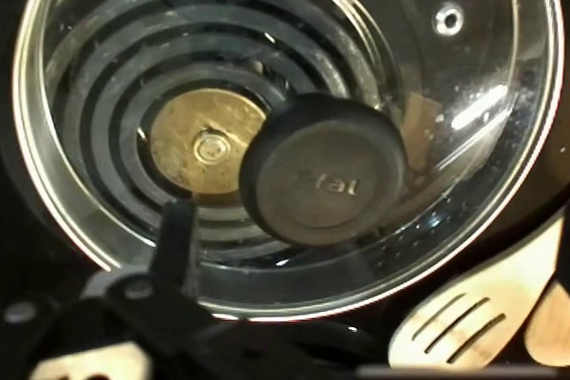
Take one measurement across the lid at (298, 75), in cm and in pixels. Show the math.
Real span ≈ 20.4 cm
Edges: (14, 75), (559, 75)
Span in the image = 559 − 14 = 545 px
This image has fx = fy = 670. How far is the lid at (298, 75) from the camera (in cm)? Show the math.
Distance = focal length × real span ÷ span in the image = 670 × 20.4 ÷ 545 = 25.1 cm
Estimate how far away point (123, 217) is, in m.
0.30
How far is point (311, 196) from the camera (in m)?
0.21
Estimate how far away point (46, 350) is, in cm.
10.1
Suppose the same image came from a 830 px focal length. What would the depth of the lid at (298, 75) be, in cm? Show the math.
Distance = focal length × real span ÷ span in the image = 830 × 20.4 ÷ 545 = 31.1 cm
